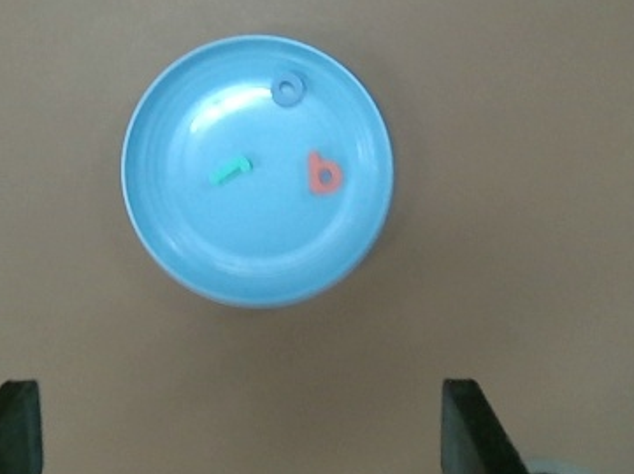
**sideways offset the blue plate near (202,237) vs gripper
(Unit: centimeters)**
left by 5.4 cm

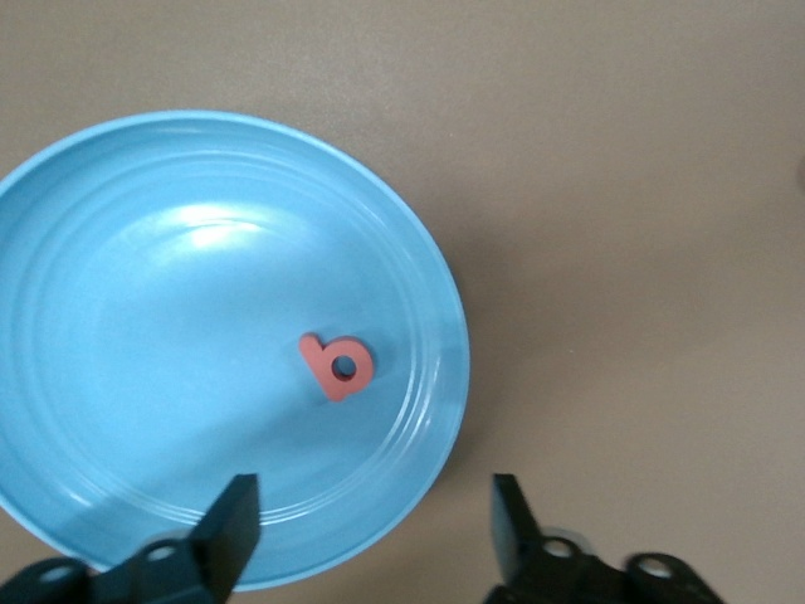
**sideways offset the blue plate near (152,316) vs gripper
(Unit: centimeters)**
left by 9.5 cm

